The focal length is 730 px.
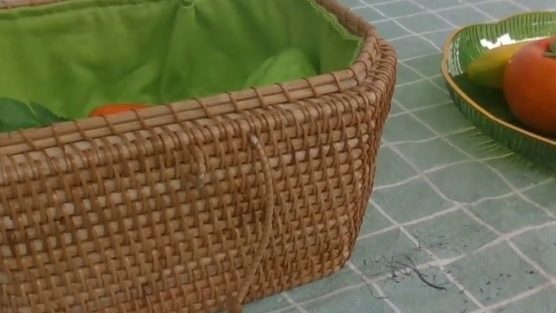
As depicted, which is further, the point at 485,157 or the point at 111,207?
the point at 485,157

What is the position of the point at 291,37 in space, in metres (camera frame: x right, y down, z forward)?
(0.008, -0.075, 0.477)

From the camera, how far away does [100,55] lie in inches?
18.23

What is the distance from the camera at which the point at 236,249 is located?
37.4 centimetres

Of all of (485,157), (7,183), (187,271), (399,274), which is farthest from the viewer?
(485,157)

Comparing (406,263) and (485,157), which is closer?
(406,263)

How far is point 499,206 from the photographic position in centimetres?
51.4

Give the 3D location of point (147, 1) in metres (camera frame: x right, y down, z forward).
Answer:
(-0.082, -0.097, 0.464)

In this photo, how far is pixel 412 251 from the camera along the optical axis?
1.521 feet

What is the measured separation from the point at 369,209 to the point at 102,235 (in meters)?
0.222

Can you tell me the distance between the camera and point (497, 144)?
0.592 m

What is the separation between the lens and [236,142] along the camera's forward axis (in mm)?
339

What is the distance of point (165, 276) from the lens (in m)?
0.357

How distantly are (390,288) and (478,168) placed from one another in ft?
0.533

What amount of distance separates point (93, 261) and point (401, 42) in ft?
1.617

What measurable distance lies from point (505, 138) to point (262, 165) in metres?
0.263

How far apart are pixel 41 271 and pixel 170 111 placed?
9.2cm

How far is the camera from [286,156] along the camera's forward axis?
361 mm

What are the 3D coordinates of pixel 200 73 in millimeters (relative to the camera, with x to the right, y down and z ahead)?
(-52, -56, 500)

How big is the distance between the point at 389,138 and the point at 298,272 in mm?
200

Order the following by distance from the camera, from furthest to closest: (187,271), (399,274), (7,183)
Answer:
(399,274) → (187,271) → (7,183)

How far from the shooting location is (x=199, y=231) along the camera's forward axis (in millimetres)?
353

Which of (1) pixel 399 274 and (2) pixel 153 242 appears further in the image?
(1) pixel 399 274
